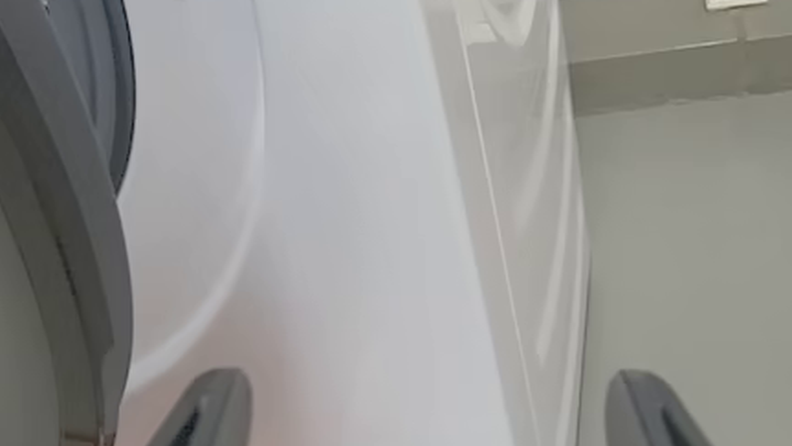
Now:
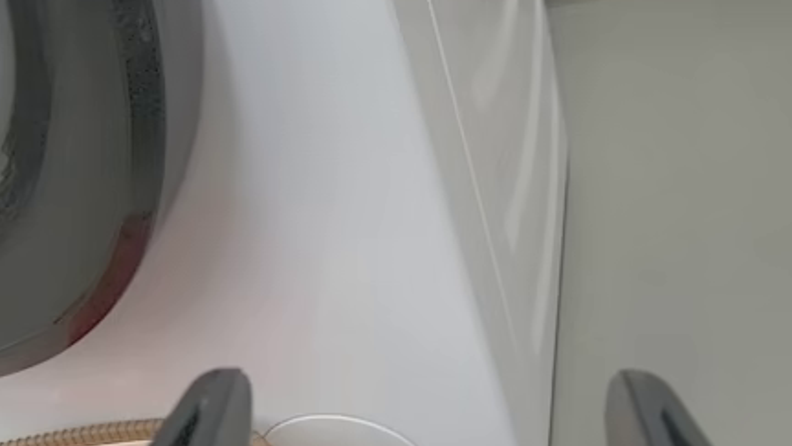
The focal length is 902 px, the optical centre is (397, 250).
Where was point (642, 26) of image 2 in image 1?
[664, 141]
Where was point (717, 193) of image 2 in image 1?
[737, 312]
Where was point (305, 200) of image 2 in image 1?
[348, 315]
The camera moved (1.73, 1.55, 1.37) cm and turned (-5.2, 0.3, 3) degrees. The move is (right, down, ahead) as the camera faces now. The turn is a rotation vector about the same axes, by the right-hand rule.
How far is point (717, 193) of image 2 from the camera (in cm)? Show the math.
In image 1: (737, 312)
Lens distortion: small
Without the rotation = (737, 312) rotated by (5.2, -0.3, -3) degrees = (732, 212)
Disparity in y = 212 - 193 = 19 px
Pixels from centre = 212 - 250 = -38 px
Depth = (focal length * move down - pixels from centre * move ahead) / disparity = (902 * 1.55 - (-38) * 1.37) / 19 = (1398.1 - (-52.06)) / 19 = 1450.16 / 19 = 76.3 cm
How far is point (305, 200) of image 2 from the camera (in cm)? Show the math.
In image 1: (348, 315)
Lens distortion: small
Without the rotation = (348, 315) rotated by (5.2, -0.3, -3) degrees = (345, 236)
Disparity in x = 345 - 305 = 40 px
Pixels from centre = 345 - 397 = -52 px
Depth = (focal length * move right - pixels from centre * move ahead) / disparity = (902 * 1.73 - (-52) * 1.37) / 40 = (1560.46 - (-71.24)) / 40 = 1631.7 / 40 = 40.8 cm
